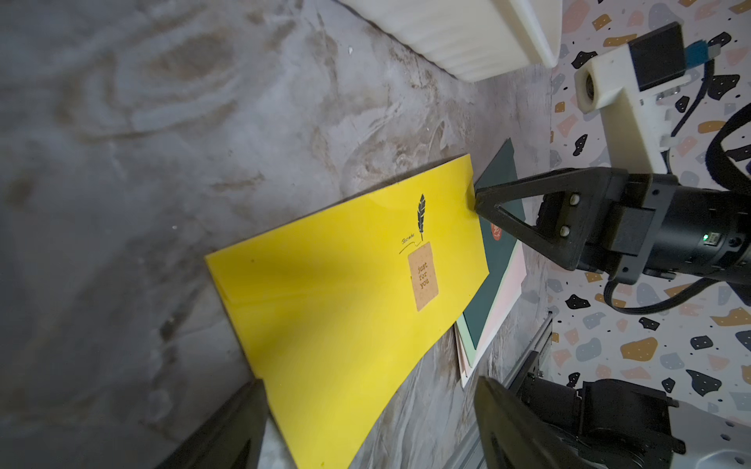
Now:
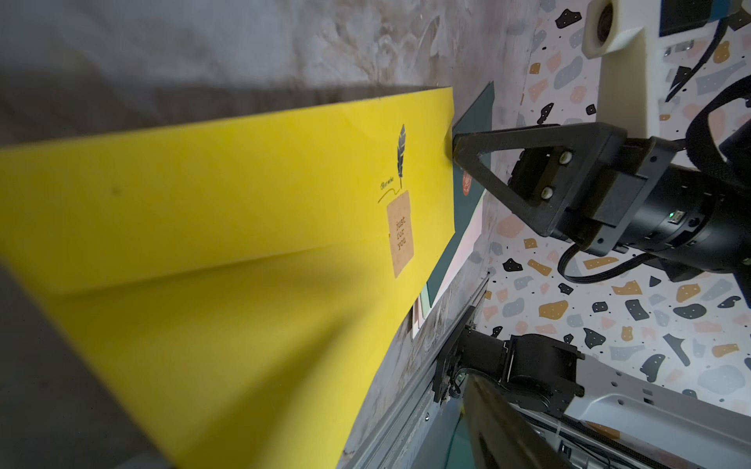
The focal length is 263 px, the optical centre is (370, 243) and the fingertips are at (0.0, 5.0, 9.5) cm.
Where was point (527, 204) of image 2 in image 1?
[548, 242]
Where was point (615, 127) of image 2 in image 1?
[615, 169]
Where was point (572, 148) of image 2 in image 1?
[578, 191]
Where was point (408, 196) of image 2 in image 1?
[429, 246]
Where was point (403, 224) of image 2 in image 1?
[425, 268]
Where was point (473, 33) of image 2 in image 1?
[478, 115]
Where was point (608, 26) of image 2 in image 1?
[592, 90]
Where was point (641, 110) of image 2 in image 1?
[642, 149]
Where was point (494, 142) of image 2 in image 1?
[509, 193]
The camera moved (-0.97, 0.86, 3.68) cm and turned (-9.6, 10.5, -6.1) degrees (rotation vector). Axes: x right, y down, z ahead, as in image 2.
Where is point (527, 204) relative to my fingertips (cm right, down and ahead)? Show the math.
Match in image 1: (548, 242)
Lens distortion: small
Without the rotation = (548, 242) rotated by (9.6, -10.5, 6.1) degrees = (487, 215)
Disparity in x = 487 - 527 = -40 px
Pixels from centre = 487 - 370 = 117 px
Depth = (focal length * move right - pixels from centre * move ahead) / disparity = (263 * (-0.97) - 117 * 3.68) / (-40) = (-255.11 - 430.56) / (-40) = -685.67 / (-40) = 17.1 cm
Right of the camera = (x - centre x) * depth / focal length = (527 - 370) * 17.1 / 263 = 10.2 cm
Down from the camera = (y - centre y) * depth / focal length = (204 - 243) * 17.1 / 263 = -2.5 cm
From the fingertips = (right, down, depth) - fingertips = (10.2, -2.5, 17.1) - (0.0, 5.0, 9.5) = (10.2, -7.5, 7.6) cm
Between the fingers? no
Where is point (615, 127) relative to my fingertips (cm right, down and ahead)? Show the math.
Match in image 1: (615, 169)
Lens distortion: small
Without the rotation = (615, 169) rotated by (9.6, -10.5, 6.1) degrees = (554, 155)
Disparity in x = 554 - 615 = -61 px
Pixels from centre = 554 - 370 = 184 px
Depth = (focal length * move right - pixels from centre * move ahead) / disparity = (263 * (-0.97) - 184 * 3.68) / (-61) = (-255.11 - 677.12) / (-61) = -932.23 / (-61) = 15.3 cm
Right of the camera ≈ 14.2 cm
Down from the camera ≈ -6.3 cm
From the fingertips = (right, down, depth) - fingertips = (14.2, -6.3, 15.3) - (0.0, 5.0, 9.5) = (14.2, -11.3, 5.8) cm
Between the fingers? no
